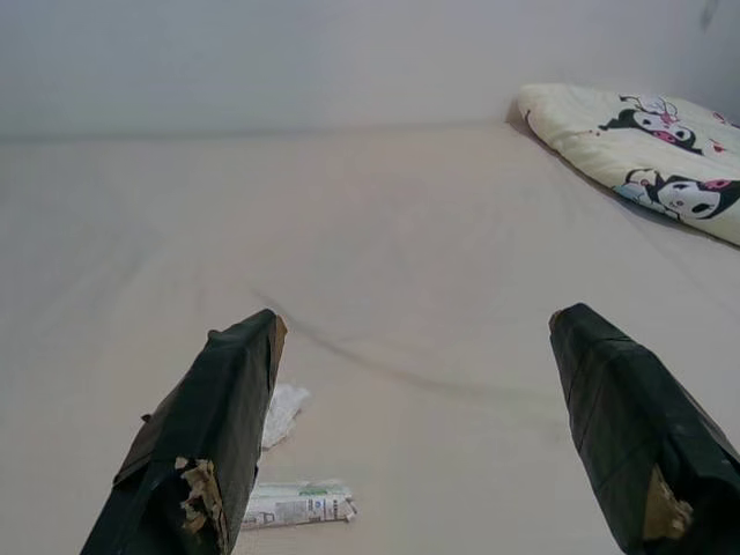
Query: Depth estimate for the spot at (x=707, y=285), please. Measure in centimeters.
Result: 62.4 cm.
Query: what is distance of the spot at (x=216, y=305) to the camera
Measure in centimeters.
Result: 54.7 cm.
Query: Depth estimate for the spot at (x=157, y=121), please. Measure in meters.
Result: 0.871 m.
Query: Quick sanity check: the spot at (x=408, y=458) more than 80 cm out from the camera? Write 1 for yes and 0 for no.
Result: 0
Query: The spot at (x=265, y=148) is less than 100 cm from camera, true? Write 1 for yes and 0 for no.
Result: 1
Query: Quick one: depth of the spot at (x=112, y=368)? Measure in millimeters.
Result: 474 mm.
